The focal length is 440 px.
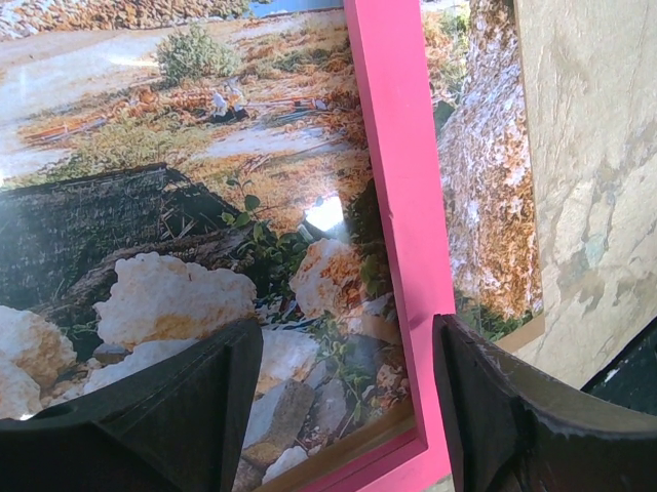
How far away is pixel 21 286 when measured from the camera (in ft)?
0.41

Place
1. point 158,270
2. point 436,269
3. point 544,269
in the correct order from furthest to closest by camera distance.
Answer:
point 544,269 → point 436,269 → point 158,270

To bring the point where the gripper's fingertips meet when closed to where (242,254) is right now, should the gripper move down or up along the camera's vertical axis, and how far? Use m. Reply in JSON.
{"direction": "up", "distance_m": 0.024}

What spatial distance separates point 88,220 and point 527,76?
17.0 cm

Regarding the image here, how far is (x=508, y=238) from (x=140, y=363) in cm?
15.5

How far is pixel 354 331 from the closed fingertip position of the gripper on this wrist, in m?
0.03

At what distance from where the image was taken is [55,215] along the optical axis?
4.90 inches

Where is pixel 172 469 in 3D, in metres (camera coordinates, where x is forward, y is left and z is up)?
(0.087, 0.030, -0.043)

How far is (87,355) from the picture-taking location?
138mm

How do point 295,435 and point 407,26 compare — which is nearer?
point 407,26

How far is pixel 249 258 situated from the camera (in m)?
0.15

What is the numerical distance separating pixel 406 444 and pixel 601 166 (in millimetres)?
167

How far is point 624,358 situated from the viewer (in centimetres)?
27.0

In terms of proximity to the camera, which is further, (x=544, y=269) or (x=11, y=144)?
(x=544, y=269)

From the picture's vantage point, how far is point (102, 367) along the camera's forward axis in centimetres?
14.1

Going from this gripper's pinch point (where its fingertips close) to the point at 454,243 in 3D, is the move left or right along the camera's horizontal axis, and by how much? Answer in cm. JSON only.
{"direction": "right", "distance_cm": 4.6}

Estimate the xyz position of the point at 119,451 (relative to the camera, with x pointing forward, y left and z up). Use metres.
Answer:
(0.070, 0.032, -0.032)

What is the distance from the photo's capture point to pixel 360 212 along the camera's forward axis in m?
0.16

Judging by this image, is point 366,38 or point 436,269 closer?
point 366,38

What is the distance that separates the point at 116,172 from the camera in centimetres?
12.7

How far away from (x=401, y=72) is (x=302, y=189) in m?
0.05

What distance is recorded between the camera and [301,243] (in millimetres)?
155

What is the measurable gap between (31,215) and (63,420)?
0.245 feet

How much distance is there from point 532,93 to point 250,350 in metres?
0.15

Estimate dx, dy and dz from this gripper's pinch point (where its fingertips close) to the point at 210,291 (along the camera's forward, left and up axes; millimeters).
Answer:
(-1, 44, 12)

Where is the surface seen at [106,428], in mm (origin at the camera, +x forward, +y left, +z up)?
(67, 32, -27)

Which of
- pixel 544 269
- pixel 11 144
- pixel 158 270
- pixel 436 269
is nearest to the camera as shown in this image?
pixel 11 144
